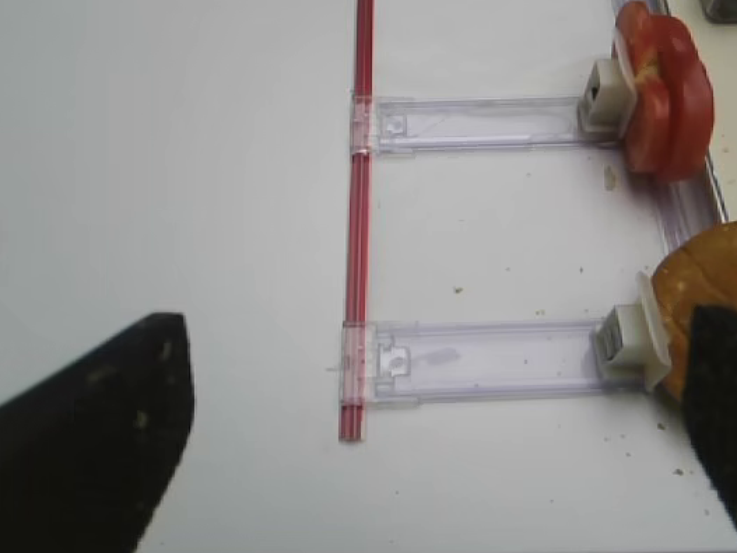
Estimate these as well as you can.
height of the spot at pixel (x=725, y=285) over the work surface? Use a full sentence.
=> The spot at pixel (x=725, y=285) is 46 mm above the work surface.
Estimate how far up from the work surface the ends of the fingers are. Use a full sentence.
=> The fingertips are 205 mm off the work surface.
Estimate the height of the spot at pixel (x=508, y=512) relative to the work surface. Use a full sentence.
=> The spot at pixel (x=508, y=512) is 0 mm above the work surface.
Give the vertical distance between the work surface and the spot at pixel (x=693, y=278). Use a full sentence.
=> Relative to the work surface, the height of the spot at pixel (x=693, y=278) is 38 mm.
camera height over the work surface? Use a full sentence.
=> The lens's height over the work surface is 324 mm.
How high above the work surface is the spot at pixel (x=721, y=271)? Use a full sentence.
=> Relative to the work surface, the height of the spot at pixel (x=721, y=271) is 46 mm.
